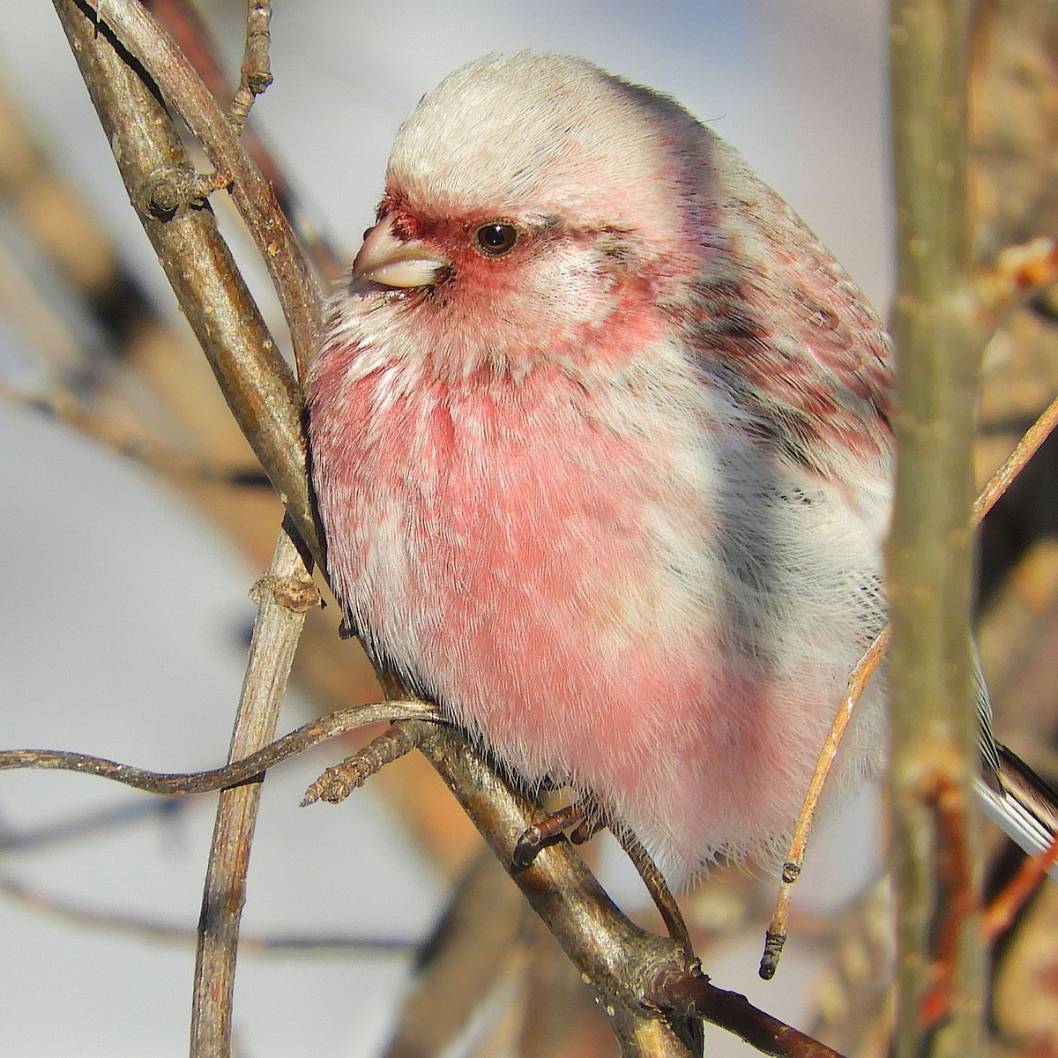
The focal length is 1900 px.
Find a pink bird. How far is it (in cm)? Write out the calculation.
Location: (607, 453)
Opposite edges: (487, 59), (734, 853)
Span in the image = √((734 − 487)² + (853 − 59)²) = 832 px
Real span ≈ 8.3 cm
Distance = focal length × real span ÷ span in the image = 1900 × 8.3 ÷ 832 = 19.0 cm
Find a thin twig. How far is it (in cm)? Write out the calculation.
Location: (811, 805)
Opposite edges: (761, 973), (884, 628)
Span in the image = √((884 − 761)² + (973 − 628)²) = 366 px
Real span ≈ 3.0 cm
Distance = focal length × real span ÷ span in the image = 1900 × 3.0 ÷ 366 = 15.6 cm
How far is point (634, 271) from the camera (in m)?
0.19
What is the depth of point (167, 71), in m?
0.18
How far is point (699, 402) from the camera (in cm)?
18.6
